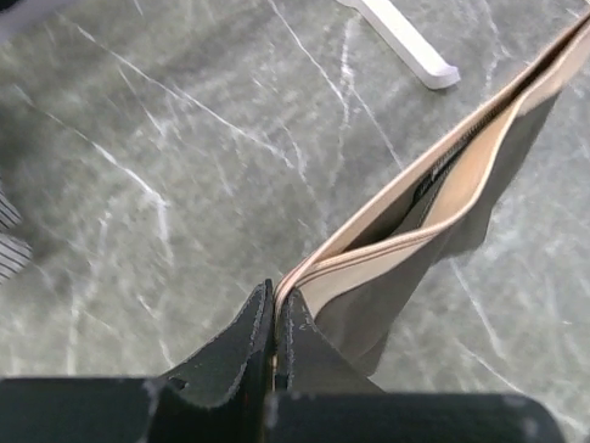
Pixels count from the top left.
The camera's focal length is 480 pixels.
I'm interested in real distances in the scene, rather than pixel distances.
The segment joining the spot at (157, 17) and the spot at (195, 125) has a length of 0.154 m.
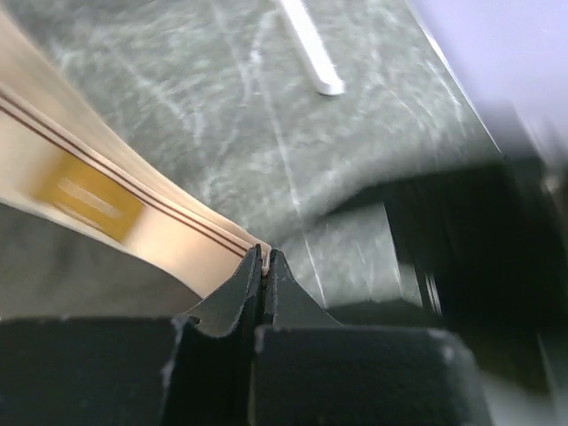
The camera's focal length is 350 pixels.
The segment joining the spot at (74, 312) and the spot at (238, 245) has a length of 0.232 m.
